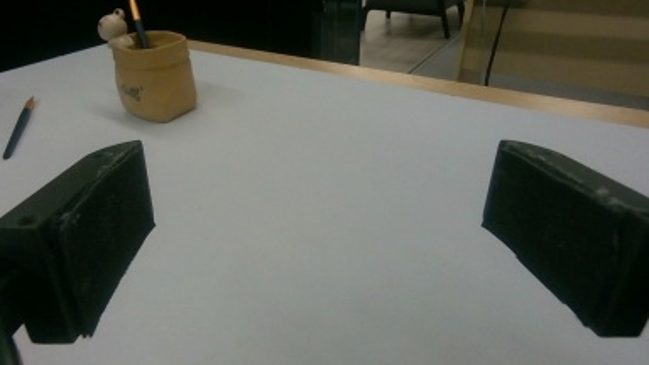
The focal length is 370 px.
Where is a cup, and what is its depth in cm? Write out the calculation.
Pixel: (154, 68)
Edges: (116, 84), (191, 69)
Apparent span = √((191 − 116)² + (84 − 69)²) = 76 px
True span ≈ 7.9 cm
Distance from the camera = focal length × true span / apparent span = 370 × 7.9 / 76 = 38.5 cm
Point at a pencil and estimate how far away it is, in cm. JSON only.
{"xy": [22, 120], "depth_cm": 39.3}
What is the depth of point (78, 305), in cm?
6.5
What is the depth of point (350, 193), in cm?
27.1
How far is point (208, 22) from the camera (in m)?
1.350
